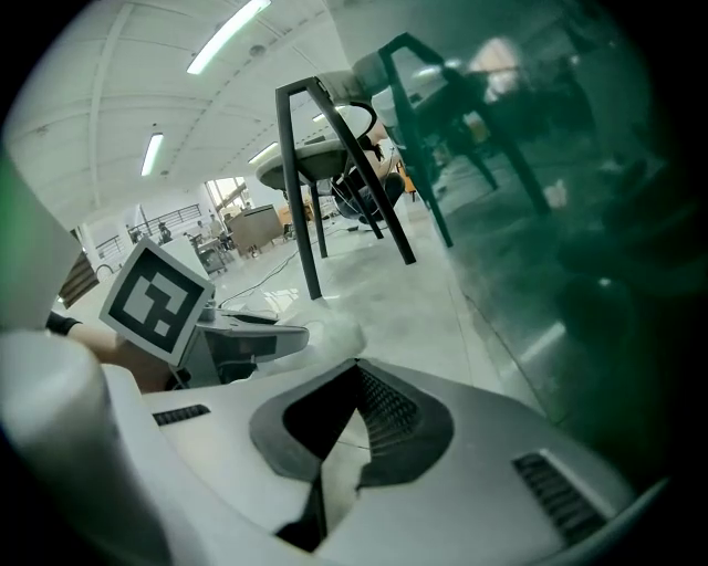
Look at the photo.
Tell me how far into the scene the spot at pixel (330,238) sits, measured from the camera.
Answer:
approx. 1432 mm
Tell me how far into the scene the spot at pixel (376,387) sits, measured from the camera.
Answer:
approx. 81 mm
Tell me how far into the scene the spot at pixel (305,264) sits, measured from the camera.
Answer:
approx. 474 mm
